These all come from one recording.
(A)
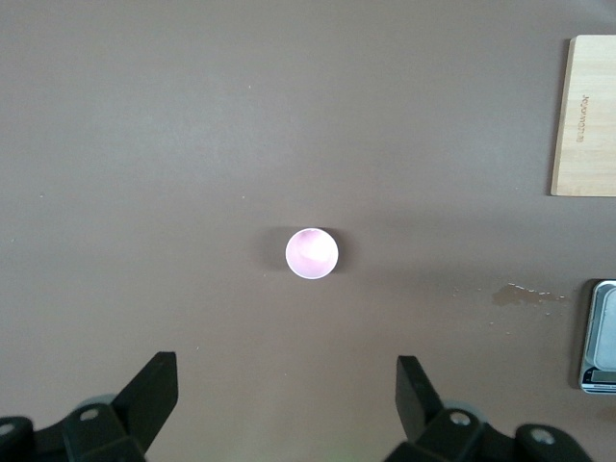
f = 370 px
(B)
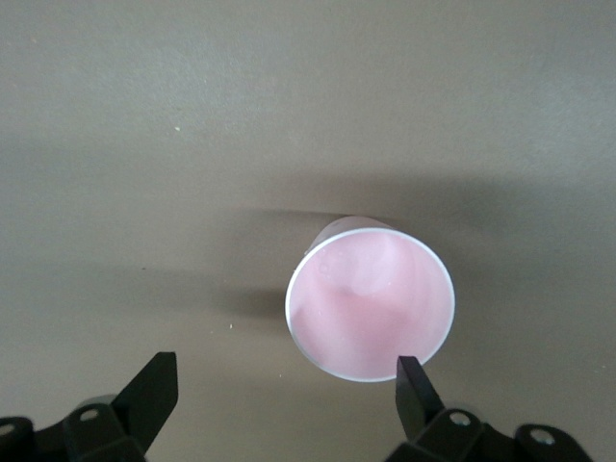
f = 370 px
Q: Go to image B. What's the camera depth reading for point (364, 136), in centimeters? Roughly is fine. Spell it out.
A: twenty-three centimetres
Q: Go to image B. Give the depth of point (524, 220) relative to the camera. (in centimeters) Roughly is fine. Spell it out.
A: twenty-four centimetres
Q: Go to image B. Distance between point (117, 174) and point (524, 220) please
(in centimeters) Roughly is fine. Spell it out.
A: twenty-seven centimetres
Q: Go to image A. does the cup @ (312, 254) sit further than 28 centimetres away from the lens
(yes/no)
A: yes
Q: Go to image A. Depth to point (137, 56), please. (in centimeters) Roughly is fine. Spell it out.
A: fifty-nine centimetres
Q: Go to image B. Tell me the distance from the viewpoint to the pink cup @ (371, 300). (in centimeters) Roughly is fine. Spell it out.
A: twenty-five centimetres
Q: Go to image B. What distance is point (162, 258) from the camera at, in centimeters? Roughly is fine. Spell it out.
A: twenty-five centimetres
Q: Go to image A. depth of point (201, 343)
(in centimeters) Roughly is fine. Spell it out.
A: sixty-seven centimetres
